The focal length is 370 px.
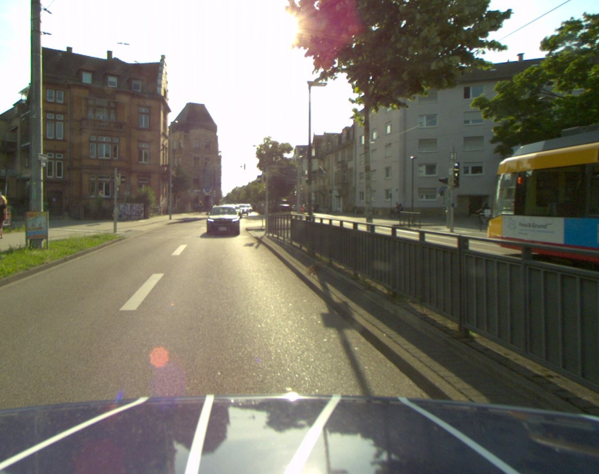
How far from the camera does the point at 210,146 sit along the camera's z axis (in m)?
76.1

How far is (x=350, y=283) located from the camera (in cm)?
702

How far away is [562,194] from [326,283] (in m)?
8.44

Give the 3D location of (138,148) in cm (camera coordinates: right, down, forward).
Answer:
(-1679, -907, 3568)

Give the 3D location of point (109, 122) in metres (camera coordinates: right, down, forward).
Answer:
(-18.11, -10.80, 31.89)

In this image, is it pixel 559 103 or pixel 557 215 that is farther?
pixel 559 103

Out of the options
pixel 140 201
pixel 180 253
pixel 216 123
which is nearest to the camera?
pixel 180 253

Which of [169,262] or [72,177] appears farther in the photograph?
[72,177]

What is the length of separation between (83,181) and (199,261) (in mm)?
27133

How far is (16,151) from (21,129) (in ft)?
10.6

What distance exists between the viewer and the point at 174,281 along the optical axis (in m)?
7.98

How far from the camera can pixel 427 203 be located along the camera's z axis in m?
48.9

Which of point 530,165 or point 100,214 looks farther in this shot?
point 100,214

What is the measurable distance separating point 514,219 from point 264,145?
53.0 m

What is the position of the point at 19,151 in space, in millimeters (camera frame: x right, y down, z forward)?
(-36054, -10787, 40809)

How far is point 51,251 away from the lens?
434 inches

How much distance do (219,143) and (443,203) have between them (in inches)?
1650

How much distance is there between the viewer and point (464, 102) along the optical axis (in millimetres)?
47360

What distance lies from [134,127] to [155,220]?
485 inches

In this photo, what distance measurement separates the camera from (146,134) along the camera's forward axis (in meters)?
36.2

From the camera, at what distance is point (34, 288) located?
6947 mm

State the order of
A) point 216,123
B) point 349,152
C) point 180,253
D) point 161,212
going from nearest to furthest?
1. point 180,253
2. point 161,212
3. point 349,152
4. point 216,123

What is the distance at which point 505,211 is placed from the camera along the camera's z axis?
1299cm
